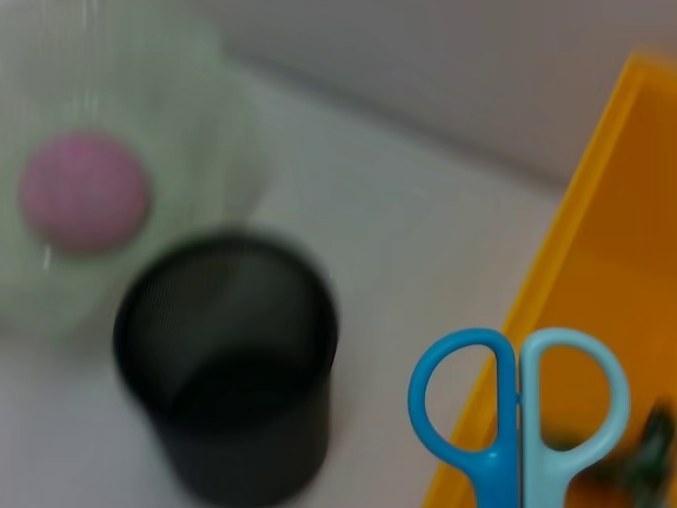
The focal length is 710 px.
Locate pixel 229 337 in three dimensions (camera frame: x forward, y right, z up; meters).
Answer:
(0.346, -0.053, -0.041)

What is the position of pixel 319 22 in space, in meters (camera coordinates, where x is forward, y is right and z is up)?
(0.426, -0.011, 0.137)

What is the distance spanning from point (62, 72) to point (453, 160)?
24.5 centimetres

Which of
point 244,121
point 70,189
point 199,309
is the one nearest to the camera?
point 199,309

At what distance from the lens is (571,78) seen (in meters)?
0.381

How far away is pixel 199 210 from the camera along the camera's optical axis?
41.0 cm

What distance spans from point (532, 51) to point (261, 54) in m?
0.181

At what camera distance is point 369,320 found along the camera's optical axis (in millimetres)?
386

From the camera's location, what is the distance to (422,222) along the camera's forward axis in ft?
1.388

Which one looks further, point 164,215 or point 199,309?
point 164,215

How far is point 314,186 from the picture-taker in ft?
1.429

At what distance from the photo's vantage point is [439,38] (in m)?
0.395

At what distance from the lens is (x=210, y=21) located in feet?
1.549

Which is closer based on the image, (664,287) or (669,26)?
(669,26)

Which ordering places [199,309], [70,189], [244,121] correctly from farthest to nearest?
[244,121]
[70,189]
[199,309]

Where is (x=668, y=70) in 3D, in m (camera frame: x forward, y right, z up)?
(0.303, 0.138, 0.077)

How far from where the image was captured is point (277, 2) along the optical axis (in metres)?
0.430

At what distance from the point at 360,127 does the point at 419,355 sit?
16.5cm

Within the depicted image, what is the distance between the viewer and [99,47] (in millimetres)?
439

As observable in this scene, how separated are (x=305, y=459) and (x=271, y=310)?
0.219 ft

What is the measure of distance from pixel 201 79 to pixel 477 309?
209mm

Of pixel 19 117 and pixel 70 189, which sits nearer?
pixel 70 189

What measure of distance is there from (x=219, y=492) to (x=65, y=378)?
0.111m
